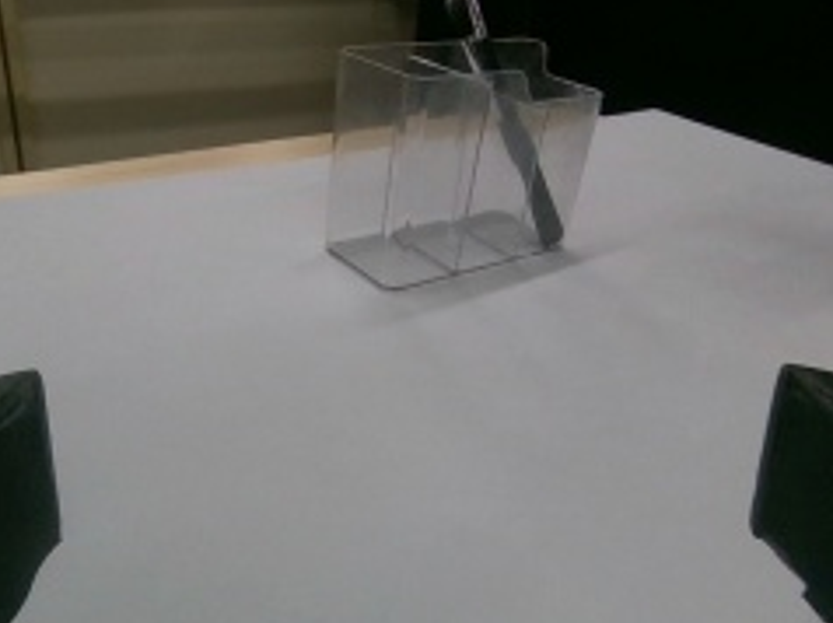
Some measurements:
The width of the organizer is 0.129 m.
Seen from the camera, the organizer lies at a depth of 0.338 m.
